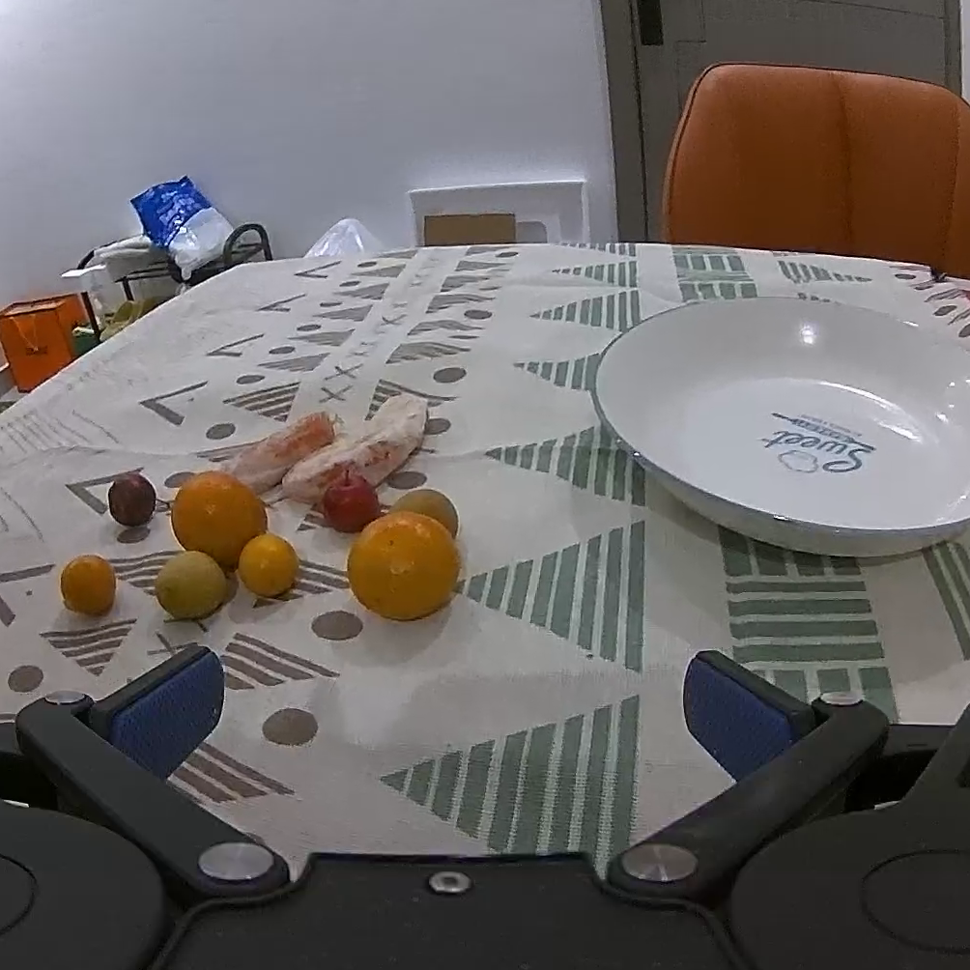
Of the small orange fruit located at (405, 565) and the yellow-green fruit located at (189, 586), how many sit further right in the photo than the yellow-green fruit located at (189, 586): none or one?

one

Is pulling the yellow-green fruit located at (189, 586) to the right in the photo a way to move it away from the small orange fruit located at (405, 565)?

no

